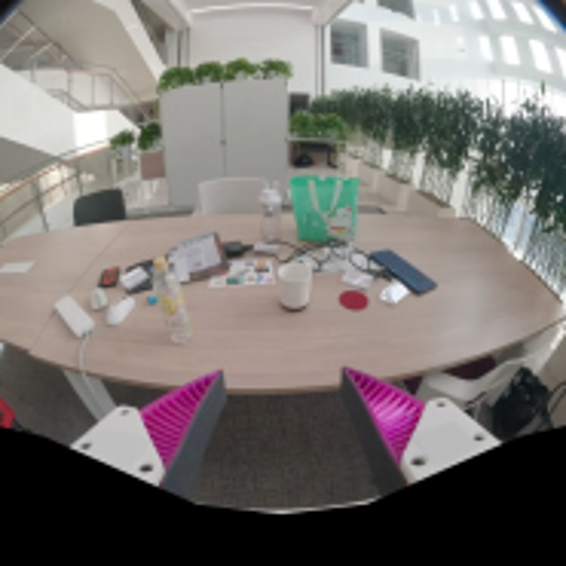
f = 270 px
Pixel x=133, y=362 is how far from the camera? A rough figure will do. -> 56 cm
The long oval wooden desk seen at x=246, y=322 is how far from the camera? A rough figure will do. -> 69 cm
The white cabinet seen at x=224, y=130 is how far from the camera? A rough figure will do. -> 281 cm
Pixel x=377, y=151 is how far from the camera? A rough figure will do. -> 402 cm
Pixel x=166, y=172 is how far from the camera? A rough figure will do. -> 301 cm
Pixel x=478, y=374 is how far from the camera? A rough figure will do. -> 81 cm
